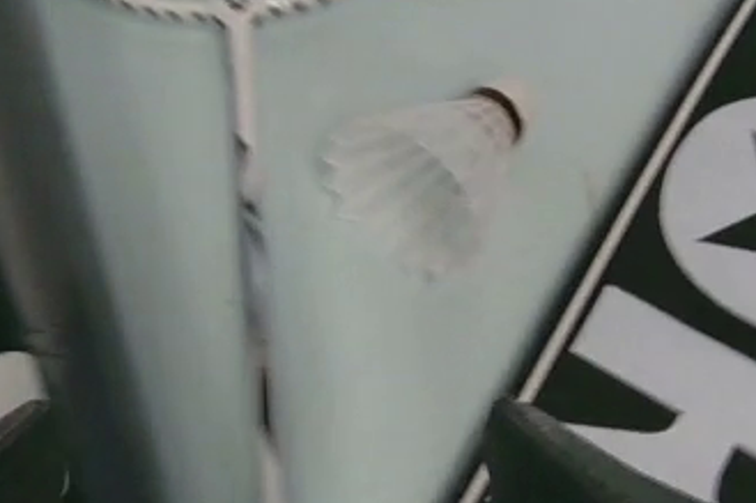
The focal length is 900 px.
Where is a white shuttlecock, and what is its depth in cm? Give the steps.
Location: (417, 175)
Endpoints: (342, 213), (506, 169)
Apparent span = sqrt((506 - 342)^2 + (213 - 169)^2) = 170 px
Physical span: about 6.3 cm
Depth = focal length * physical span / apparent span = 900 * 6.3 / 170 = 33.4 cm
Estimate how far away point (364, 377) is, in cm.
31.4
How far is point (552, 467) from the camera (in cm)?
11.0
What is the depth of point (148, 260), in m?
0.328
